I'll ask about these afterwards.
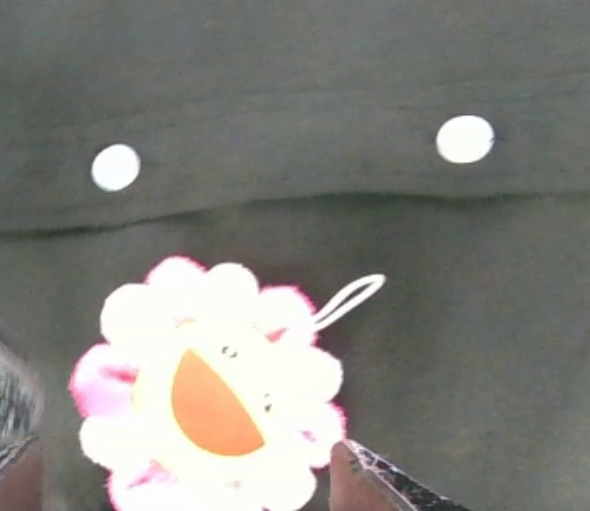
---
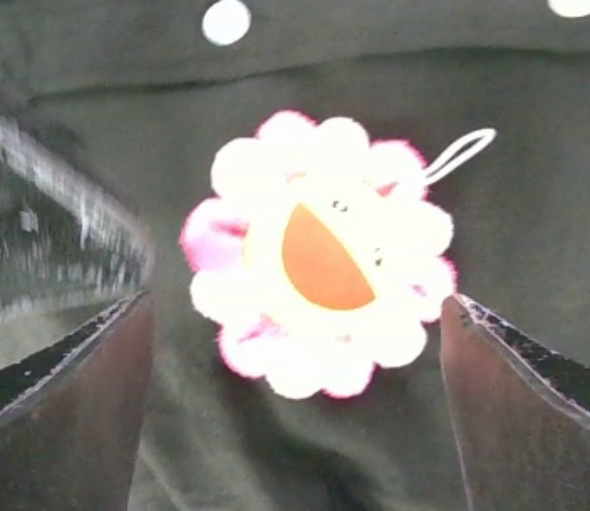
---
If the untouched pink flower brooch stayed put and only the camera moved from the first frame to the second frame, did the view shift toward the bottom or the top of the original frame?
the bottom
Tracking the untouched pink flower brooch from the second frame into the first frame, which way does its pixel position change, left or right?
left
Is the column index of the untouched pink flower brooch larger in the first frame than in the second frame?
no
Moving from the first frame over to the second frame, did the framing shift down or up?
down
